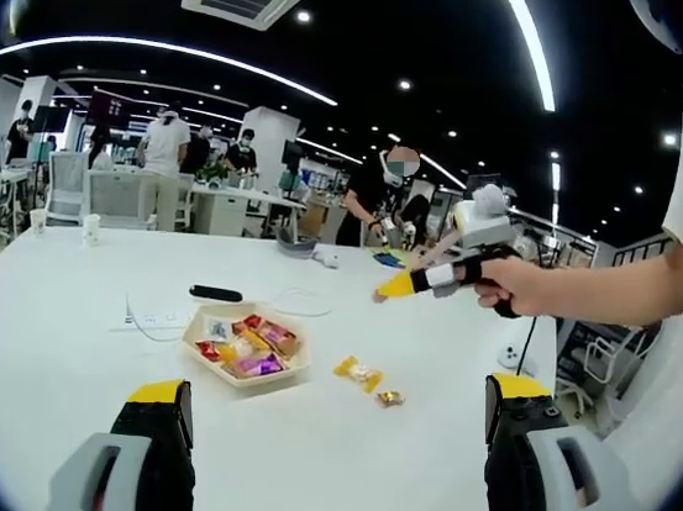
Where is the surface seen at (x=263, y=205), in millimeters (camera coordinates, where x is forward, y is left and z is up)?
(3944, 1222, 792)

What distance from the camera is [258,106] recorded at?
16.262 feet

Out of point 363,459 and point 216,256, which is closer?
point 363,459

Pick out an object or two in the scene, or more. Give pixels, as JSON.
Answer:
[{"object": "white table", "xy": [41, 351]}]

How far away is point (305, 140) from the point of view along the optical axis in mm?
5641

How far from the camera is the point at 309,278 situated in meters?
0.814

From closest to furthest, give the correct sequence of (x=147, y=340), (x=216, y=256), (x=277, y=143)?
(x=147, y=340), (x=216, y=256), (x=277, y=143)

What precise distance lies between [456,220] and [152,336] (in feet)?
1.586

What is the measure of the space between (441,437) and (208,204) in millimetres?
2898

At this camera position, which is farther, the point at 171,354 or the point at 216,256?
the point at 216,256

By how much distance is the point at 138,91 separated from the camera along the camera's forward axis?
366.2cm

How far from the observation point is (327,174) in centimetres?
568.0

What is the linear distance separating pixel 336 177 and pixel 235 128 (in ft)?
9.423

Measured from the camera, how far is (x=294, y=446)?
242mm

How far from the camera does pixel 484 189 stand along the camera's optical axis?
27.9cm

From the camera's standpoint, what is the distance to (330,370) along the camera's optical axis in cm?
40.7

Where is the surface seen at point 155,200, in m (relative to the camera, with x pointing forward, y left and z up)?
(1.810, 1.611, 0.486)

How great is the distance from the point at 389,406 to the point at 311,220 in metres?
4.539
